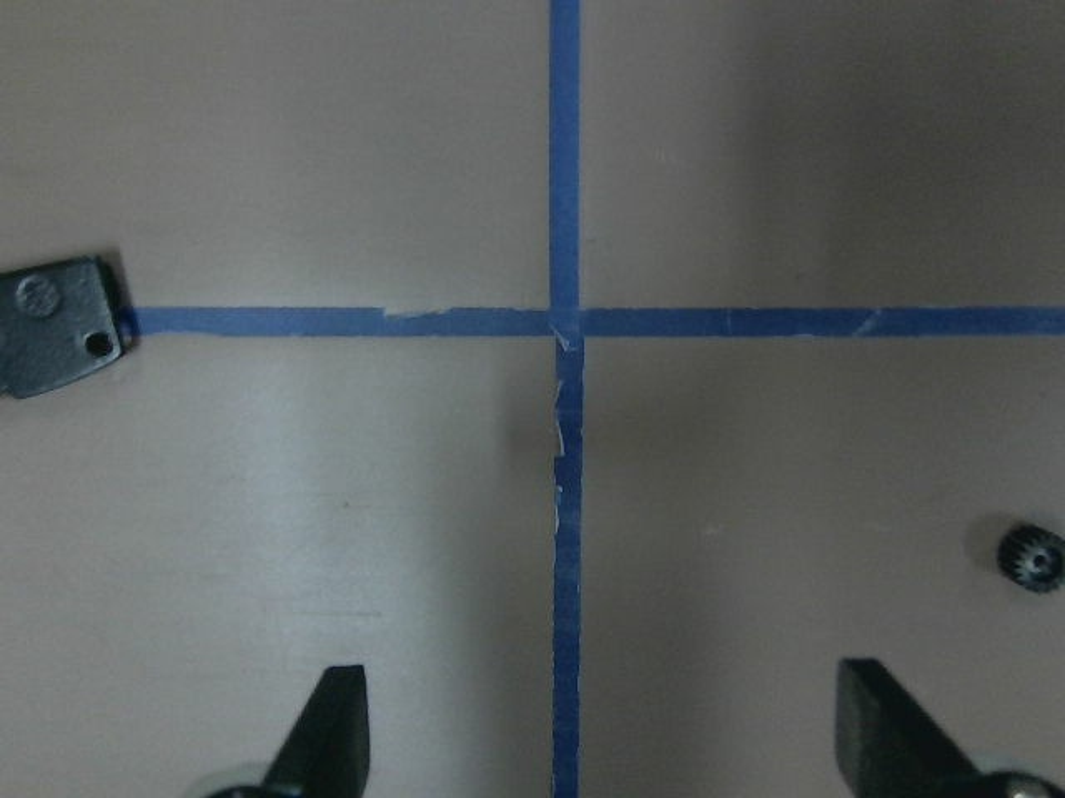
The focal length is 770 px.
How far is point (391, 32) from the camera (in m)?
0.25
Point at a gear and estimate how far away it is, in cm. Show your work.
Location: (1029, 552)
Edges: (1031, 526), (1031, 591)
Apparent size = 591 - 526 = 65 px
Real size ~ 2.3 cm
Depth = focal length * real size / apparent size = 770 * 2.3 / 65 = 27.2 cm
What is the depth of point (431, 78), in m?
0.25
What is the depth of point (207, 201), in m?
0.26
